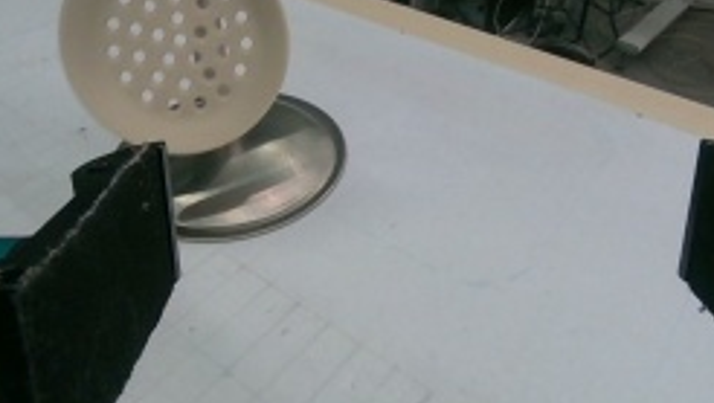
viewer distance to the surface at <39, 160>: 39.8 cm.
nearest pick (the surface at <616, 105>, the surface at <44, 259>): The surface at <44, 259>.
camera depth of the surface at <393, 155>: 39.6 cm.
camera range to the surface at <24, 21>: 54.5 cm.
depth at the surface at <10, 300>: 6.3 cm.
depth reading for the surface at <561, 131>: 40.7 cm.
